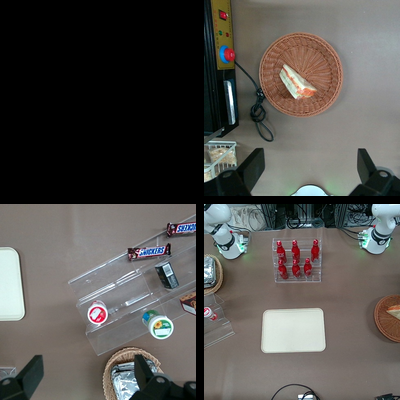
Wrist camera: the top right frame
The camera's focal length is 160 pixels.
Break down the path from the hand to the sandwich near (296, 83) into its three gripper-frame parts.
left by 7.4cm, up by 4.9cm, forward by 35.7cm
